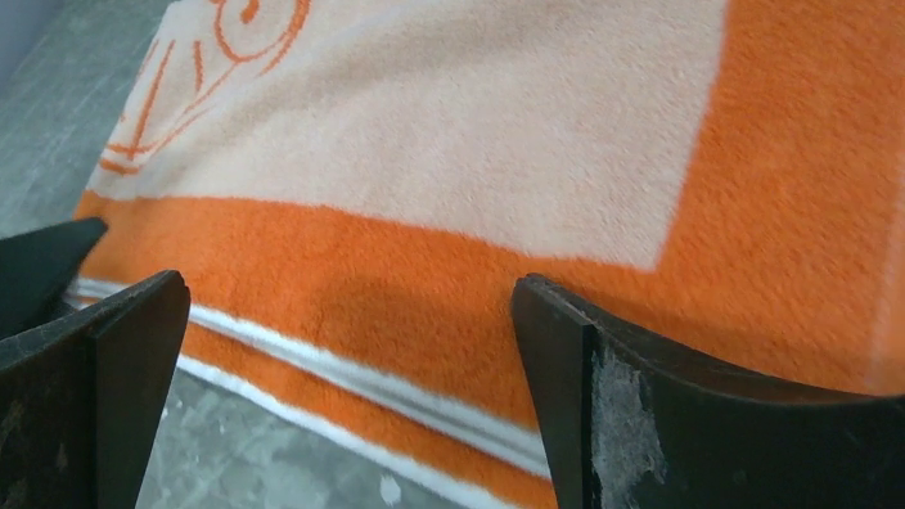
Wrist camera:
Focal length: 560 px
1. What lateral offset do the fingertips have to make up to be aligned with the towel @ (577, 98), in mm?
68 mm to the right
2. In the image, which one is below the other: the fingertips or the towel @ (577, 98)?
the fingertips
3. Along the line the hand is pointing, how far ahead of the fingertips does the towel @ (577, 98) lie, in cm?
5.3 cm
